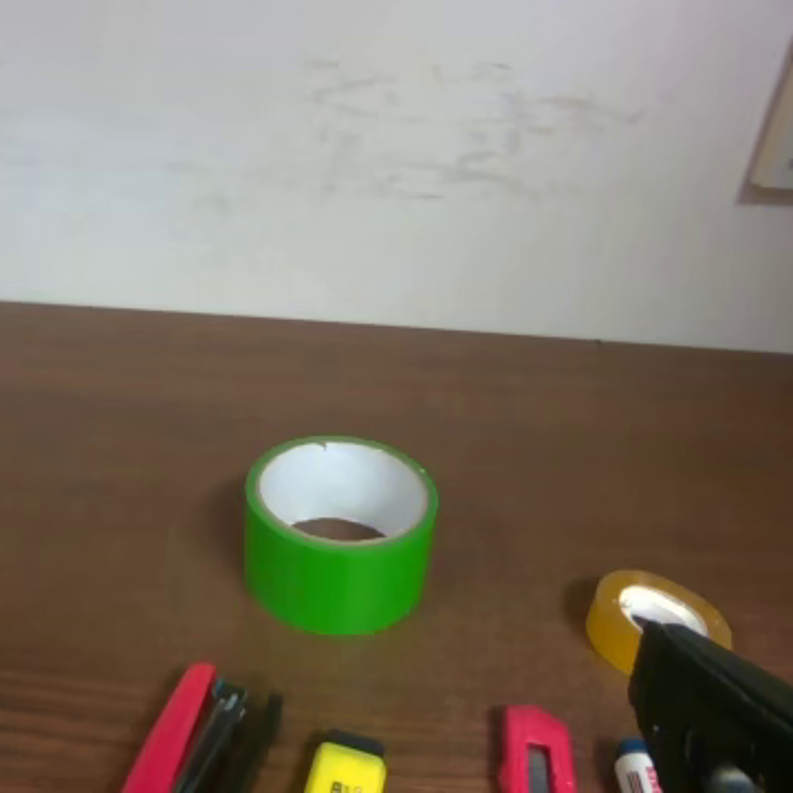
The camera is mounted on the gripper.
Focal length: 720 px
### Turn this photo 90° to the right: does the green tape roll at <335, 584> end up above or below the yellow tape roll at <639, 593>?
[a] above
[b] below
a

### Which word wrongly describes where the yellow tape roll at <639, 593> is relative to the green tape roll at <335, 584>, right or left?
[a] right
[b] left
b

